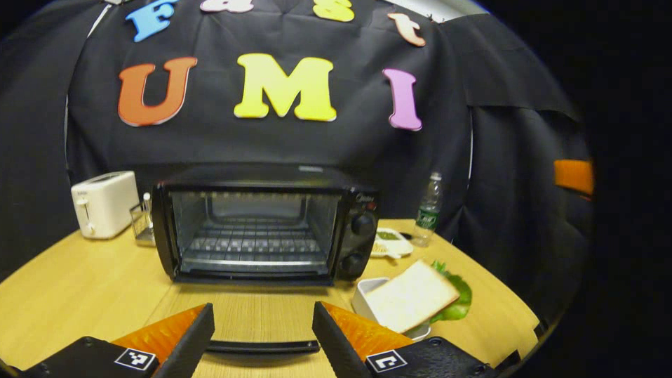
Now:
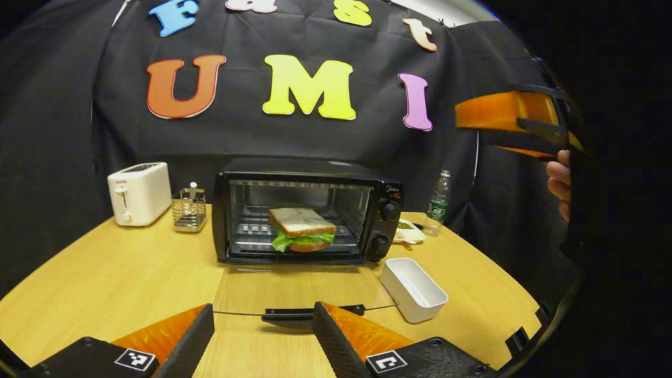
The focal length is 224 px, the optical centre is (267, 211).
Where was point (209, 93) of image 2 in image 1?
[179, 97]
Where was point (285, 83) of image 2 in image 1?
[259, 84]
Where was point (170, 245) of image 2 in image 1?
[128, 259]
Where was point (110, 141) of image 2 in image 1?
[84, 150]
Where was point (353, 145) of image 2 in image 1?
[334, 147]
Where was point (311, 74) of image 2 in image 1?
[287, 73]
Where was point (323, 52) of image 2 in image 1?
[301, 49]
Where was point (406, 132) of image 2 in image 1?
[392, 132]
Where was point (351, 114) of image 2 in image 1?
[331, 115]
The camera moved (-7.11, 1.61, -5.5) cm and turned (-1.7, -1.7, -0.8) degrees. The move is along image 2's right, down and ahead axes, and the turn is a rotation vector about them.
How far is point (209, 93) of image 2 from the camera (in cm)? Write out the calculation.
Match in image 1: (179, 97)
Lens distortion: too large to triangulate
Estimated depth ≈ 70.1 cm
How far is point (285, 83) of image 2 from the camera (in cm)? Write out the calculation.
Match in image 1: (259, 84)
Lens distortion: too large to triangulate
Estimated depth ≈ 70.0 cm
